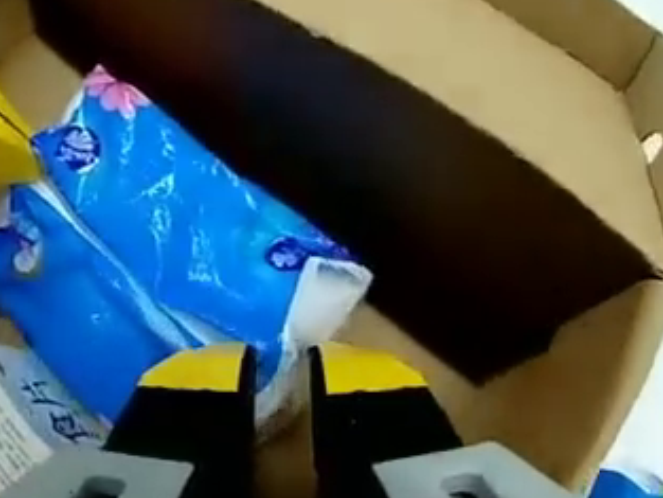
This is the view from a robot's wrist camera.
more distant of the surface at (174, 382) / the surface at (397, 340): The surface at (397, 340)
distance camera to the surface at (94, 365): 122 mm
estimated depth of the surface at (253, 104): 131 mm
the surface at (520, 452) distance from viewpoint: 93 mm
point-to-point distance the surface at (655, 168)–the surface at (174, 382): 155 mm
